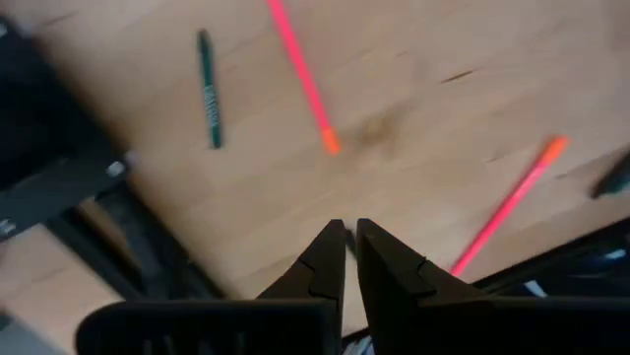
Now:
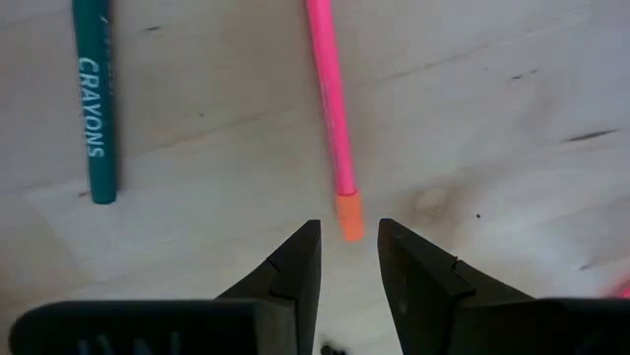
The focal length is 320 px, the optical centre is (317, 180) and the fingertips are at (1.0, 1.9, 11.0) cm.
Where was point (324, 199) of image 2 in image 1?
[315, 134]
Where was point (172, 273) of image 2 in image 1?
[251, 185]
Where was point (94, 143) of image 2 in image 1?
[213, 120]
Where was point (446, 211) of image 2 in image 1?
[385, 132]
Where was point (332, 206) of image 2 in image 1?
[320, 137]
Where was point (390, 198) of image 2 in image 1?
[352, 127]
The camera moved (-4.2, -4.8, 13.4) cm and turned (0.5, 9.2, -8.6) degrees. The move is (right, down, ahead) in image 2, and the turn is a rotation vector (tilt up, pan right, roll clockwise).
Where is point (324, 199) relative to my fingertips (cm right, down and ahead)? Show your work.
Match in image 1: (315, 134)
Lens distortion: small
Without the rotation = (315, 134) rotated by (-0.5, -9.2, 8.6) degrees = (270, 133)
Shift in y = 133 − 199 = -66 px
Pixels from centre = 133 − 180 = -47 px
Depth = (focal length × move down − pixels from centre × move ahead) ÷ shift = (320 × (-4.8) − (-47) × 13.4) ÷ (-66) = (-1536 − (-629.8)) ÷ (-66) = -906.2 ÷ (-66) = 13.7 cm
Right of the camera = (x − centre x) × depth ÷ focal length = (324 − 317) × 13.7 ÷ 320 = 0.3 cm
Down from the camera = (y − centre y) × depth ÷ focal length = (199 − 180) × 13.7 ÷ 320 = 0.8 cm
From the fingertips = (right, down, depth) − fingertips = (0.3, 0.8, 13.7) − (1.0, 1.9, 11.0) = (-0.7, -1.1, 2.7) cm
Is that point where the fingertips would close? no
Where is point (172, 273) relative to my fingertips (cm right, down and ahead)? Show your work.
Match in image 1: (251, 185)
Lens distortion: small
Without the rotation = (251, 185) rotated by (-0.5, -9.2, 8.6) degrees = (195, 174)
Shift in y = 174 − 273 = -99 px
Pixels from centre = 174 − 180 = -6 px
Depth = (focal length × move down − pixels from centre × move ahead) ÷ shift = (320 × (-4.8) − (-6) × 13.4) ÷ (-99) = (-1536 − (-80.4)) ÷ (-99) = -1455.6 ÷ (-99) = 14.7 cm
Right of the camera = (x − centre x) × depth ÷ focal length = (172 − 317) × 14.7 ÷ 320 = -6.7 cm
Down from the camera = (y − centre y) × depth ÷ focal length = (273 − 180) × 14.7 ÷ 320 = 4.3 cm
From the fingertips = (right, down, depth) − fingertips = (-6.7, 4.3, 14.7) − (1.0, 1.9, 11.0) = (-7.7, 2.4, 3.7) cm
Is that point where the fingertips would close? no
